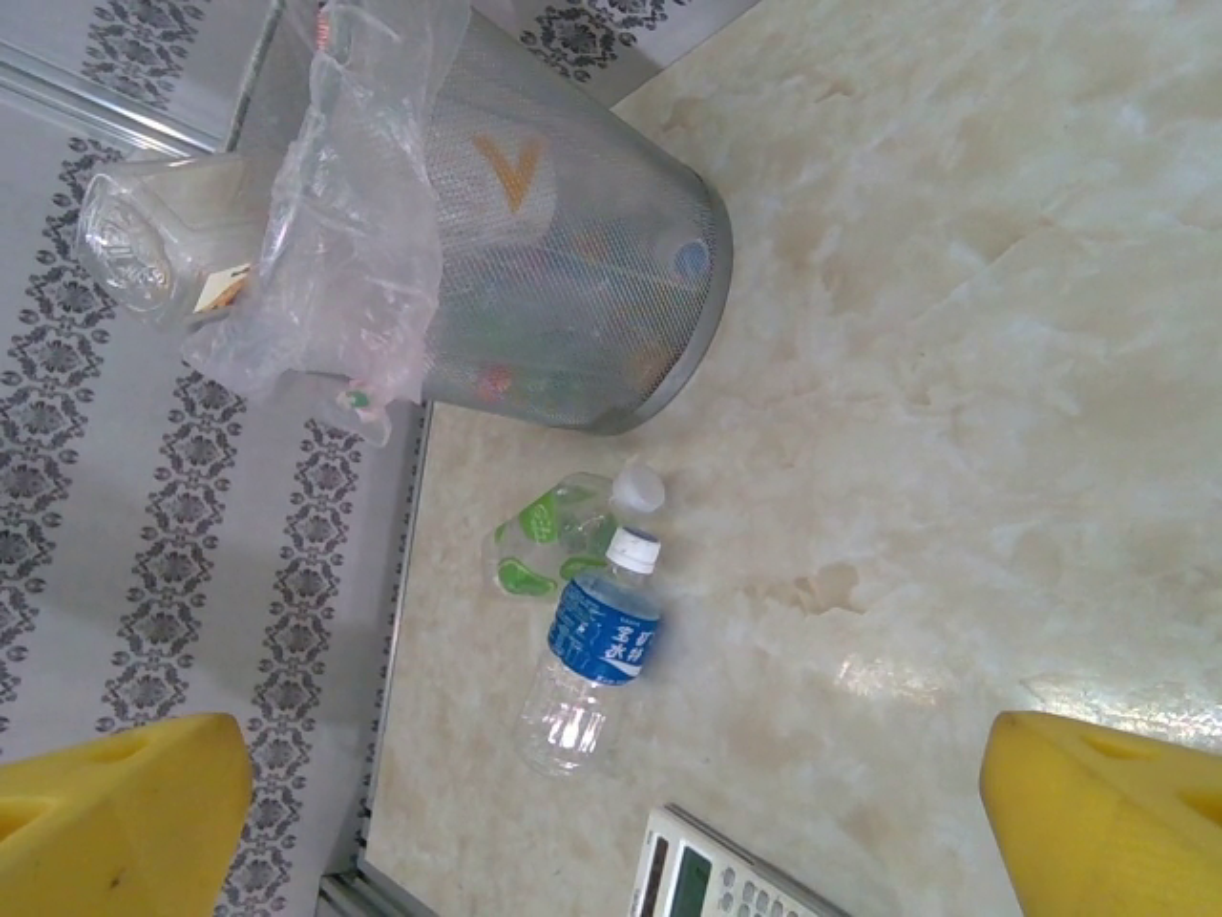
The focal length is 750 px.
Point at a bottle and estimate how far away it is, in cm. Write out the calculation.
Position in the image: (600, 639)
Edges: (553, 774), (638, 529)
Size in the image = √((638 − 553)² + (774 − 529)²) = 259 px
True size ≈ 16.9 cm
Depth = focal length × true size / size in the image = 750 × 16.9 / 259 = 48.9 cm
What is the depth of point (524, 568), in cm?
52.9
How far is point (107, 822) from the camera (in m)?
0.069
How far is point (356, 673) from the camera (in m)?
0.847
